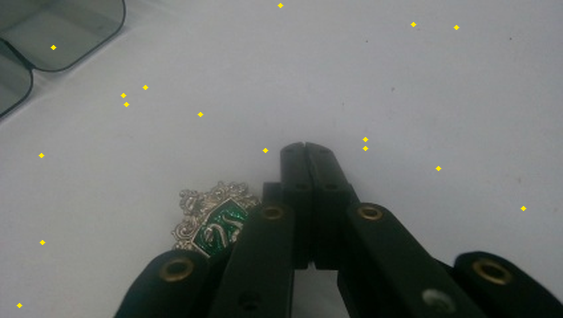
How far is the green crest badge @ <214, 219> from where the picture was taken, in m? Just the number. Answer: 0.080
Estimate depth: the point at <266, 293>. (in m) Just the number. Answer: 0.049
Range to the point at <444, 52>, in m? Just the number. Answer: 0.152
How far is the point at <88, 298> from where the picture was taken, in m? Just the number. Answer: 0.096
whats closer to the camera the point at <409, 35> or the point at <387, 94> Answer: point at <387, 94>
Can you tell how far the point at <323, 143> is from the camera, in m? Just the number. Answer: 0.124
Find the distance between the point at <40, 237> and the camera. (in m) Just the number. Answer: 0.106
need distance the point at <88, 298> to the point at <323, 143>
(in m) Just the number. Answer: 0.102
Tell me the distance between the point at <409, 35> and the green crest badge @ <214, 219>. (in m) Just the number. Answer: 0.147
